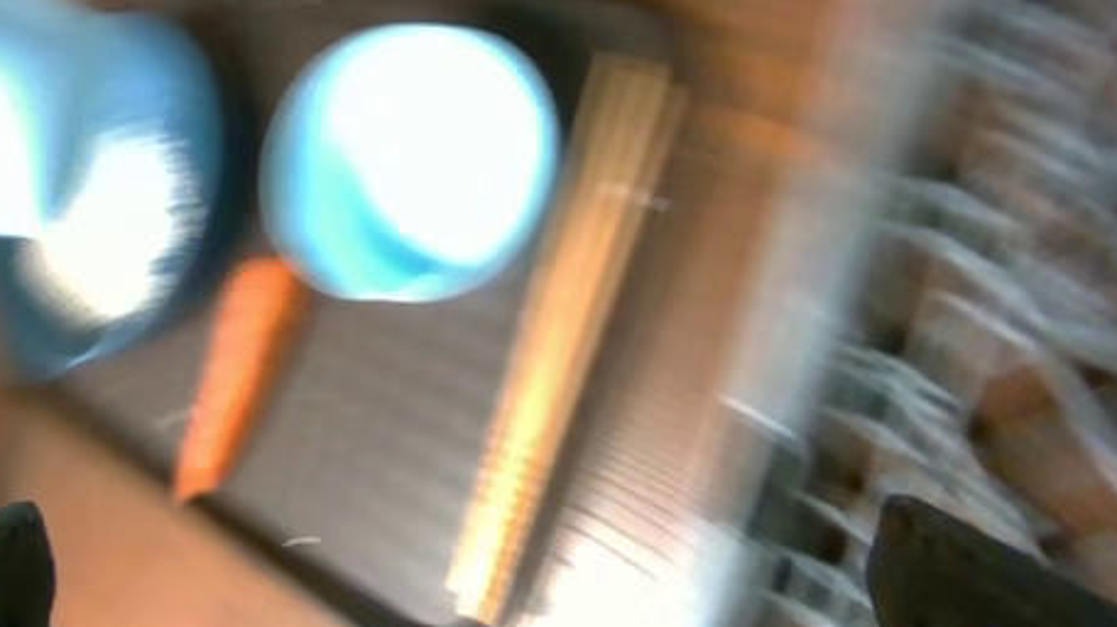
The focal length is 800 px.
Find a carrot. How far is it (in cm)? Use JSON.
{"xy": [263, 292], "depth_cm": 38.9}
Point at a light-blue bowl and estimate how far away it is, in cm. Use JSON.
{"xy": [410, 162], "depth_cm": 36.2}
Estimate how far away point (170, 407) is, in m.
0.443
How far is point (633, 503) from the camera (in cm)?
31.1
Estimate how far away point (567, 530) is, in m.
0.322
